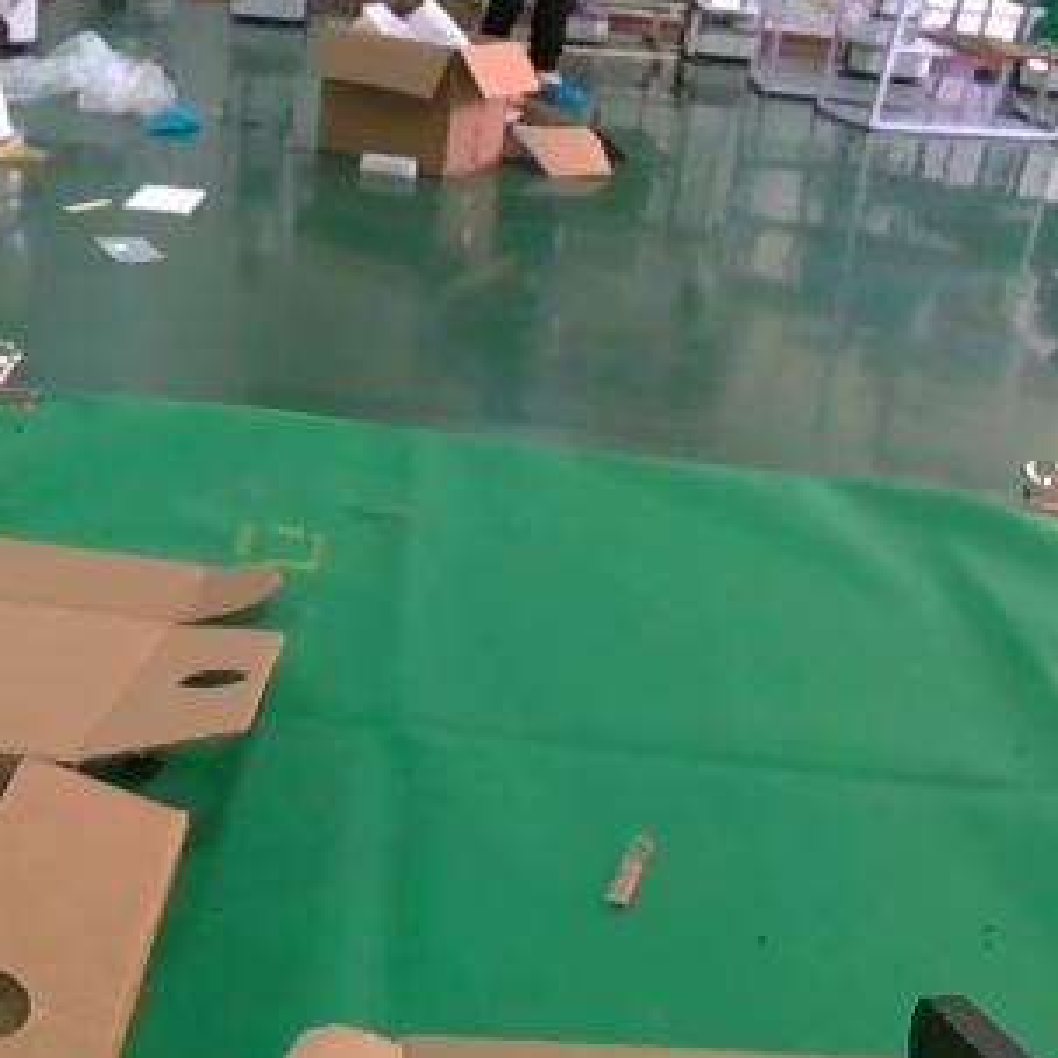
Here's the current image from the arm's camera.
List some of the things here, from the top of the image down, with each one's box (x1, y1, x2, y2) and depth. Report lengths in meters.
brown cardboard carton: [311, 24, 538, 175], 4.141 m
clear plastic bag: [0, 31, 178, 115], 4.776 m

